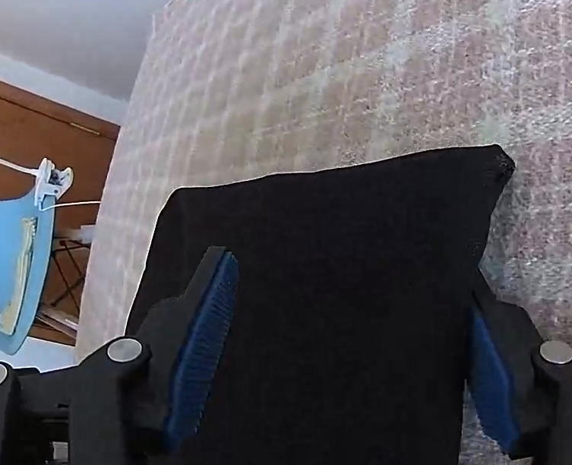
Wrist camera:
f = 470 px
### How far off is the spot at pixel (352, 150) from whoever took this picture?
6.9 inches

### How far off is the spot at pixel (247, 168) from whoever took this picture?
9.7 inches

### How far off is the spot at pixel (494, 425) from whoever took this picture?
3.0 inches

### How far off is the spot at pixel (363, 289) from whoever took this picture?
5.1 inches

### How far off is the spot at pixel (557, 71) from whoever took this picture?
4.1 inches

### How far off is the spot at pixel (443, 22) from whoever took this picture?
5.7 inches

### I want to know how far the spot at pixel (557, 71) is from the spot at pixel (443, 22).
2.1 inches

